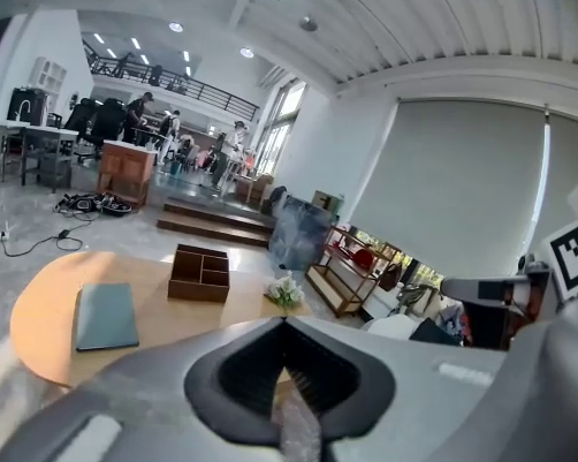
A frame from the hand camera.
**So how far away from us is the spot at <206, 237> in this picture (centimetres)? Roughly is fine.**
191 cm

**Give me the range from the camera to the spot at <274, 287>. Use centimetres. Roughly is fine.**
65 cm

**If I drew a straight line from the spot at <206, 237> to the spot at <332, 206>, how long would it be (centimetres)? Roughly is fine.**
155 cm

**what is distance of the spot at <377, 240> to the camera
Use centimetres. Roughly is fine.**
194 cm

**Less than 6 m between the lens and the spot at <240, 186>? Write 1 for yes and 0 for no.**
1

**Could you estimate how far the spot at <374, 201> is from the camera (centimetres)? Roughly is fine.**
189 cm

